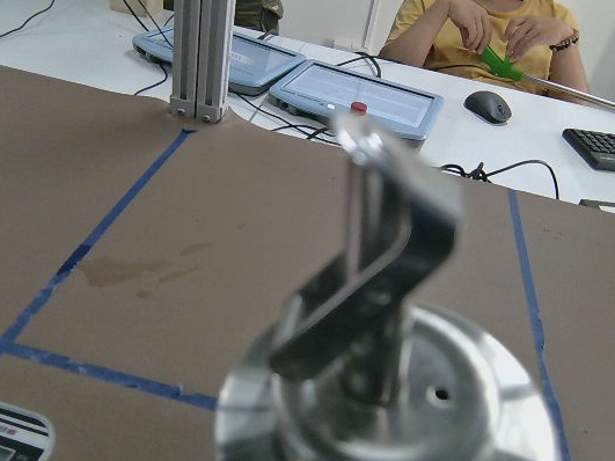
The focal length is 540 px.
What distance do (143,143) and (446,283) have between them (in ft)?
1.205

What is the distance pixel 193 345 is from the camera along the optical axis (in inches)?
15.60

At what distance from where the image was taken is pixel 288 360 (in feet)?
0.523

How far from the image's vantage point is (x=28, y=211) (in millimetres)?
484

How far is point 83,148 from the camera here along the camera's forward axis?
1.902ft

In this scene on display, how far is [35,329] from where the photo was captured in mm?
385

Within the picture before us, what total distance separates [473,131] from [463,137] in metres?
0.039

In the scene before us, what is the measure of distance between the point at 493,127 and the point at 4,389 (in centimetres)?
95.9

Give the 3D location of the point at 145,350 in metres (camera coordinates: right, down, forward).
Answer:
(-0.116, 0.086, 0.386)

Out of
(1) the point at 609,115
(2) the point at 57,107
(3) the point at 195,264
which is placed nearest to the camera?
(3) the point at 195,264

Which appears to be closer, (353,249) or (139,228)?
(353,249)

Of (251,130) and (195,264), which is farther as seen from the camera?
(251,130)

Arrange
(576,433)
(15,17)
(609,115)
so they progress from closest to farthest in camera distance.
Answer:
(576,433) → (15,17) → (609,115)

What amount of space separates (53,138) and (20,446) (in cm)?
38.4

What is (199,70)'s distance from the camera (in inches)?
24.47

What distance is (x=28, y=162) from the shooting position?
54.4 cm

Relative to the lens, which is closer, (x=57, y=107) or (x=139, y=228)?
(x=139, y=228)

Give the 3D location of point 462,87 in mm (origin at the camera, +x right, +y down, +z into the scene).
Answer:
(353, -326, 1212)

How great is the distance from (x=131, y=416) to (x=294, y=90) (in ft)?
2.419

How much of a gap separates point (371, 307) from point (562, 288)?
44.0 cm

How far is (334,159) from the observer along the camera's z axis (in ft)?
2.144

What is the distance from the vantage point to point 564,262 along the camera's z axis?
55.7 centimetres

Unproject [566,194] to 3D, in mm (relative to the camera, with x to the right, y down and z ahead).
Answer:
(431, -61, 886)
